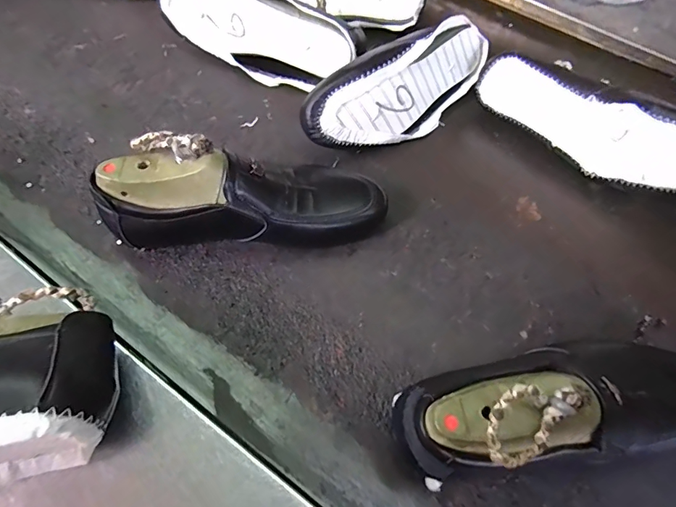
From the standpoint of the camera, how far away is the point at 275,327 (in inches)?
15.12

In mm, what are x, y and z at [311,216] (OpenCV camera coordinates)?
(-24, -34, 393)

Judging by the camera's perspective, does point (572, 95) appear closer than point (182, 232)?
No

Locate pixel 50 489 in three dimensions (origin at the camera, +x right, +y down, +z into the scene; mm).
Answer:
(-184, 151, 271)

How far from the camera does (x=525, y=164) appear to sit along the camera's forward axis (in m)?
0.51

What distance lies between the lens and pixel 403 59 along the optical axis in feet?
1.51

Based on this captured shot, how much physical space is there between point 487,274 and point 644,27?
1.569ft

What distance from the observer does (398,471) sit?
0.33m

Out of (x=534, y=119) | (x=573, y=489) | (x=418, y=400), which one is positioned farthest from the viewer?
(x=534, y=119)

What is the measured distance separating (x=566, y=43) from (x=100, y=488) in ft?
2.49

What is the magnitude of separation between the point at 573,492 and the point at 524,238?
0.24 meters

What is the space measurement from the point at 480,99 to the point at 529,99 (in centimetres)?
6.0

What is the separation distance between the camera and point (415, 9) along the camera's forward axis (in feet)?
1.94

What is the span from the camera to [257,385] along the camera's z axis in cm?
35.5

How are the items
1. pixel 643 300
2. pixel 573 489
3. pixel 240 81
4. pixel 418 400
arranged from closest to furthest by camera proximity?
pixel 418 400
pixel 573 489
pixel 643 300
pixel 240 81

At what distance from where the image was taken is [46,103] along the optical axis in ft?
1.64

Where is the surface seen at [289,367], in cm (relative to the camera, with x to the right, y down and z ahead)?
(-4.2, 9.9, 36.6)

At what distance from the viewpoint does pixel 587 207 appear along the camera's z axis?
0.48 meters

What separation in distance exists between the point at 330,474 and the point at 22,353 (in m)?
0.22

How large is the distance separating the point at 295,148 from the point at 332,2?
10.15 inches

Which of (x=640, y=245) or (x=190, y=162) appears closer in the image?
(x=190, y=162)

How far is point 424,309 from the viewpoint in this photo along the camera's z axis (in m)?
0.40

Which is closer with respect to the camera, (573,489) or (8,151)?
(573,489)
